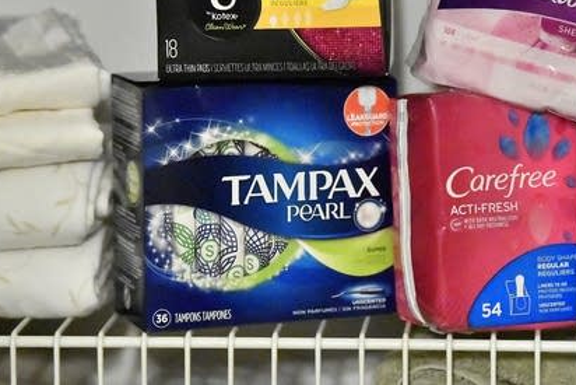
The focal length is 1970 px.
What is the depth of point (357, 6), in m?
1.138
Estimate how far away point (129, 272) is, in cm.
116.9
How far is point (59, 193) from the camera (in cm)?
116.1
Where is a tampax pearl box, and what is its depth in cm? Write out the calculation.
Location: (252, 202)
Edge pixels: (115, 210), (389, 193)
Size in the image = √((389 − 115)² + (210 − 193)²) = 275 px
True size ≈ 16.0 cm
Distance = focal length × true size ÷ size in the image = 1970 × 16.0 ÷ 275 = 114.6 cm
